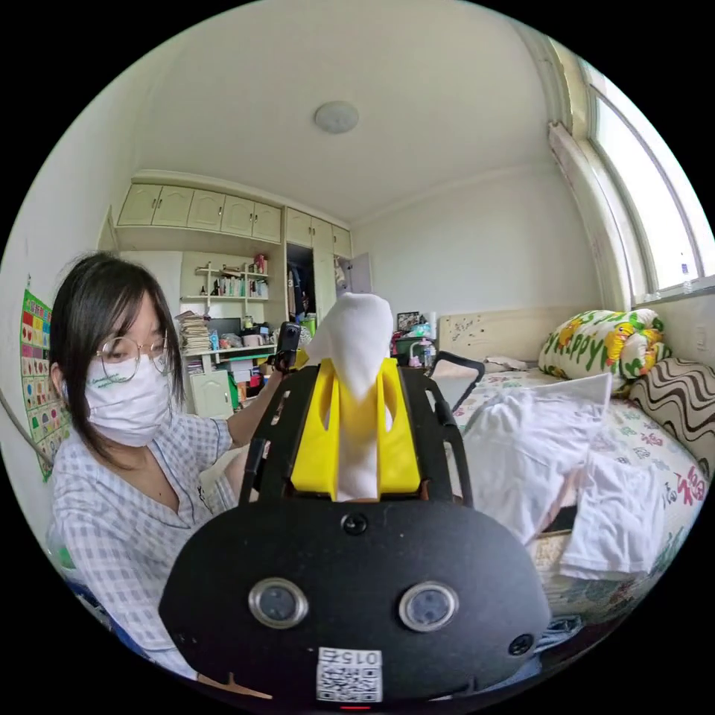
<question>Distance, the surface at (389, 465) to the surface at (344, 194)?</question>
<answer>3.39 meters.</answer>
<question>Could you estimate how far the surface at (466, 258) is from the camera?</question>
<answer>2.16 meters.</answer>
<question>If I'm looking through this camera, how far away is the surface at (432, 424)?</question>
<answer>0.08 meters.</answer>
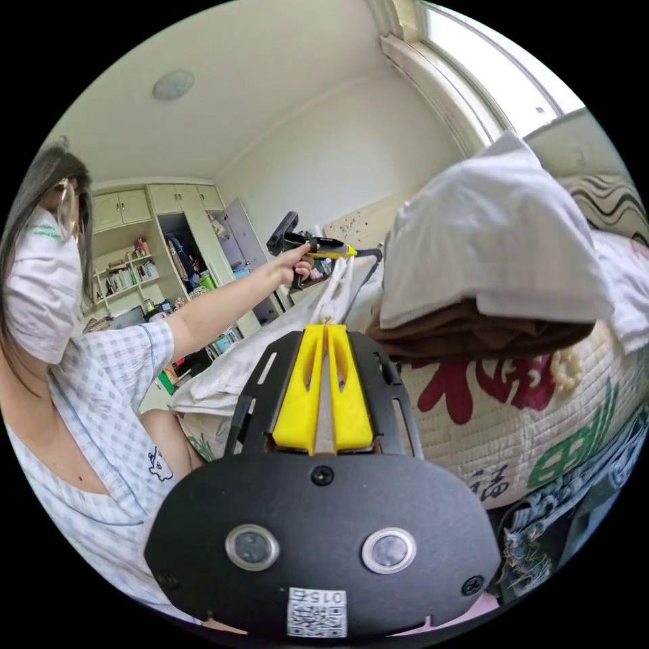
<question>Distance, the surface at (466, 286) to the surface at (261, 193)?</question>
<answer>3.16 meters.</answer>
<question>Could you estimate how far the surface at (466, 286) is from the camera?</question>
<answer>0.12 meters.</answer>
<question>If I'm looking through this camera, how far away is the surface at (339, 426)?</question>
<answer>0.06 meters.</answer>
